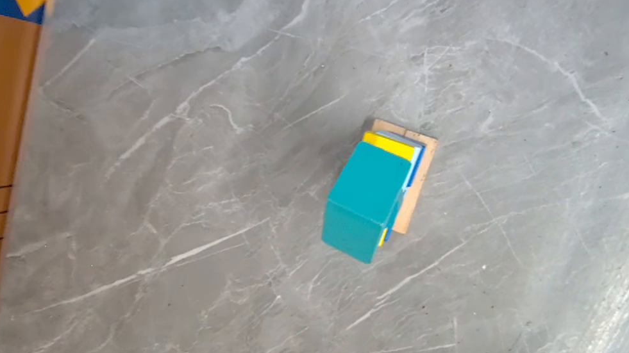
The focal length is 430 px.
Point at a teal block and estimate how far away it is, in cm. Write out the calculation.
Location: (367, 194)
Edges: (340, 249), (389, 153)
Apparent span = √((389 − 340)² + (249 − 153)²) = 108 px
True span ≈ 5.5 cm
Depth = focal length × true span / apparent span = 430 × 5.5 / 108 = 21.9 cm
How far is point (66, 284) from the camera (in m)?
0.52
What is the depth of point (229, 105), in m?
0.41
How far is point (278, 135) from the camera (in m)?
0.40
